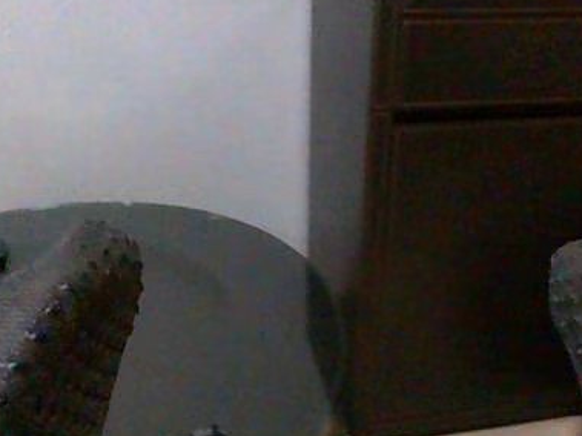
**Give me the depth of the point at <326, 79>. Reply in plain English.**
In camera coordinates, the point at <326, 79> has a depth of 43.2 inches.

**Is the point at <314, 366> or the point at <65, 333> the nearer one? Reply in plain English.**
Depth-wise, of the point at <314, 366> and the point at <65, 333>, the nearer is the point at <65, 333>.

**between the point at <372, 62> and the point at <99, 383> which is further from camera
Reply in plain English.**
Of the two, the point at <372, 62> and the point at <99, 383>, the farther is the point at <372, 62>.

